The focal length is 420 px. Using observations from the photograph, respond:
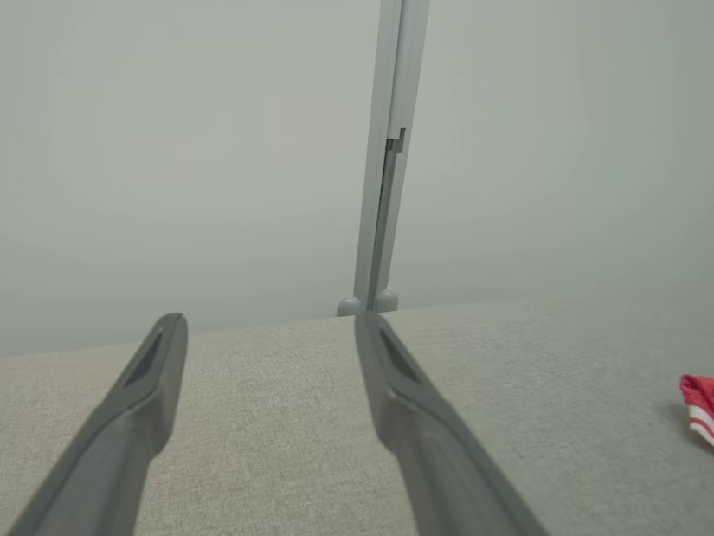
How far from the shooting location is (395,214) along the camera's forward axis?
2.300ft

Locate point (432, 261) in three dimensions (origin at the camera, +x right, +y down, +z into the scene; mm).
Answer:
(127, -10, 763)

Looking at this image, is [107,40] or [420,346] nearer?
[420,346]

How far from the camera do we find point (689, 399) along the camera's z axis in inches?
10.90

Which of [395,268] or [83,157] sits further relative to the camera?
[395,268]

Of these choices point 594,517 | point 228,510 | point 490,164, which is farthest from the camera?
point 490,164

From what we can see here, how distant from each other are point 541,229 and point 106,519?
2.803 feet

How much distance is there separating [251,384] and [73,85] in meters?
0.431

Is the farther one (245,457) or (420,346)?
(420,346)

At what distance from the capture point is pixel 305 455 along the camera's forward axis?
0.224m

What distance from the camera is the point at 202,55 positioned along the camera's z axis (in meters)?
0.505

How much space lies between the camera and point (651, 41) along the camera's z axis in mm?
756

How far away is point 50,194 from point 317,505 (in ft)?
1.671

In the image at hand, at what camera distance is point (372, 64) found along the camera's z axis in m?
0.595

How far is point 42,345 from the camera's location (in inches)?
21.08

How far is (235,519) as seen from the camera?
7.24 inches

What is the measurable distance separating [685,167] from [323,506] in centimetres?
97.9

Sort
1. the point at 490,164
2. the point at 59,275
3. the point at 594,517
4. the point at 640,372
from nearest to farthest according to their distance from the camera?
1. the point at 594,517
2. the point at 640,372
3. the point at 59,275
4. the point at 490,164

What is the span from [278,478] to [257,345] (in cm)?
13.9

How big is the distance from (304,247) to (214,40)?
29.9cm

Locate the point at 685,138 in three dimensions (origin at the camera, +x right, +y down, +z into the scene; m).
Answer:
(0.587, -0.232, 0.863)

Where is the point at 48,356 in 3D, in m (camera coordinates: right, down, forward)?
(-0.243, 0.069, 0.296)

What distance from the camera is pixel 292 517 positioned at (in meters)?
0.189
